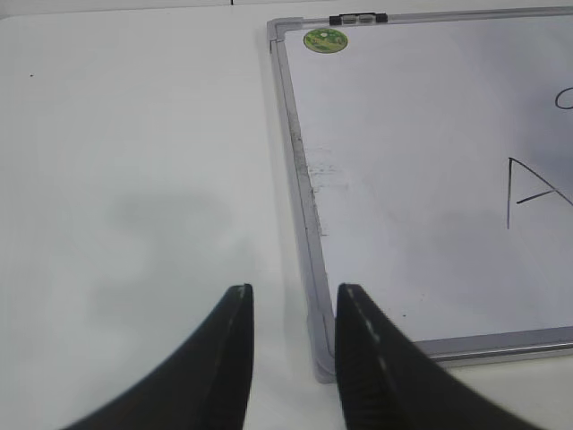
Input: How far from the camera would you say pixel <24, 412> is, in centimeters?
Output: Roughly 28.8 centimeters
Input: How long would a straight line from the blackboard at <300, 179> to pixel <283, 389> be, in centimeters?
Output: Roughly 18.2 centimeters
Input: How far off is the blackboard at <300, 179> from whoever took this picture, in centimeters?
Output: Roughly 40.5 centimeters
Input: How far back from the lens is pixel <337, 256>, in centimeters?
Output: Roughly 35.3 centimeters
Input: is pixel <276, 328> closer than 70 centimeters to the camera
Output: Yes
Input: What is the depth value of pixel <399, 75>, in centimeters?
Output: Roughly 50.0 centimeters
